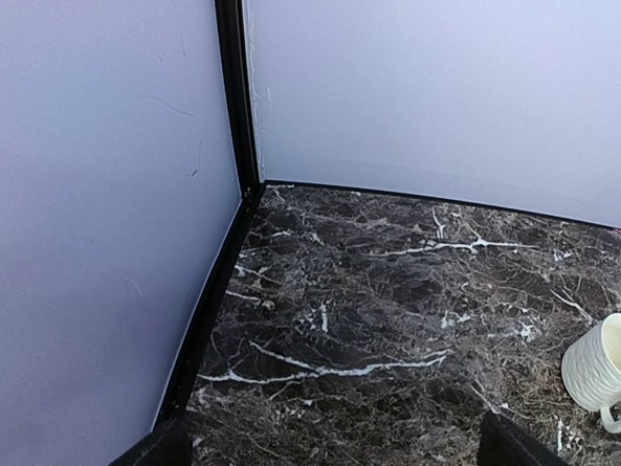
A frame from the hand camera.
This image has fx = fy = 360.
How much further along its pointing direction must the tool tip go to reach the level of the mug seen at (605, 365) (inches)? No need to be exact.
6 inches or so.
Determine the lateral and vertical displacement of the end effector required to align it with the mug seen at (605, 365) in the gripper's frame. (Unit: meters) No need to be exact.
The gripper should go 0.30 meters right and 0.14 meters down.
